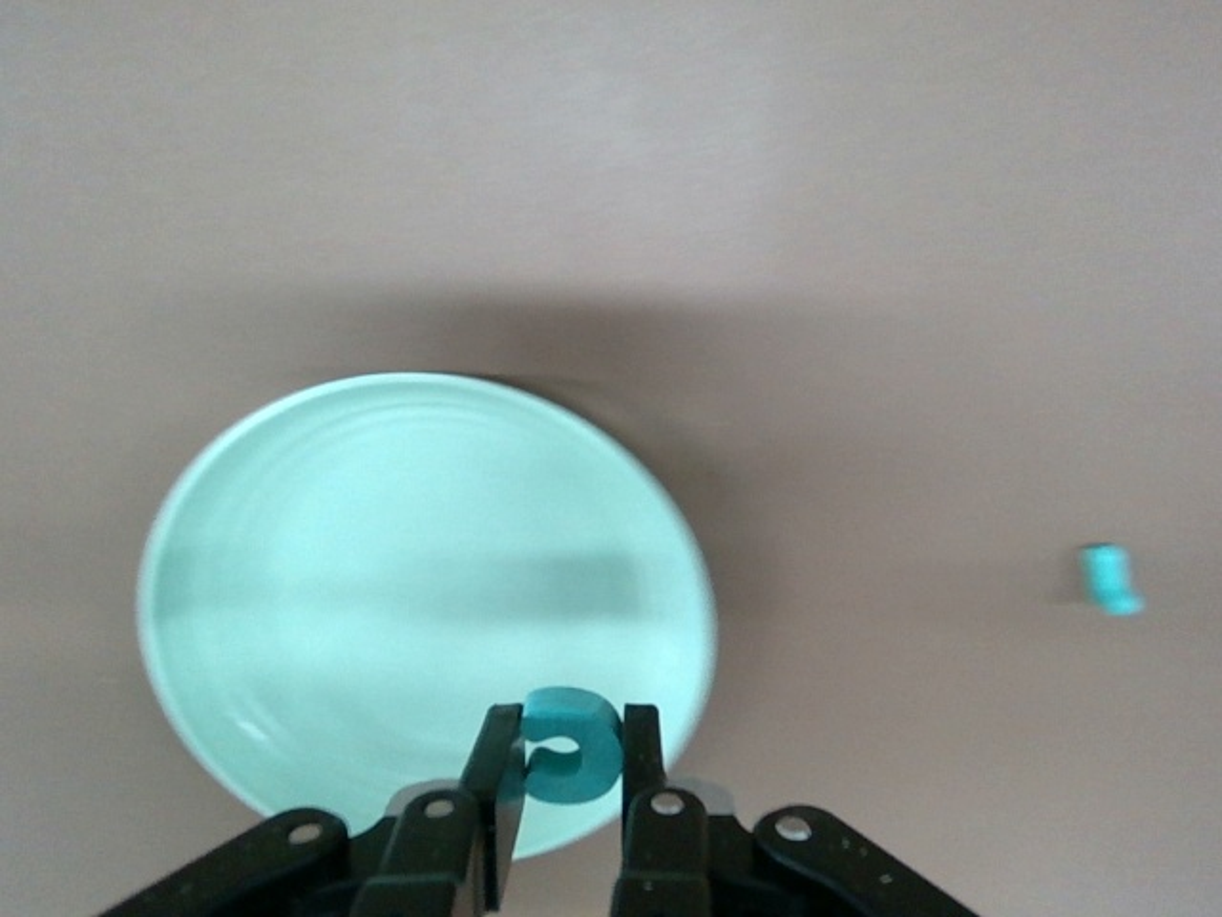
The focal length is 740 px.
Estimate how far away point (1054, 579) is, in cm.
29.0
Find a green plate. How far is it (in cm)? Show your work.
Position in the image: (401, 553)
Endpoints: (144, 653), (685, 527)
Size in pixels = sqrt((685 - 144)^2 + (653 - 527)^2) = 555 px
Physical size: about 19.1 cm
Depth = focal length * physical size / size in pixels = 740 * 19.1 / 555 = 25.5 cm
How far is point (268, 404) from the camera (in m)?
0.257
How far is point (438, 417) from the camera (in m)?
0.251
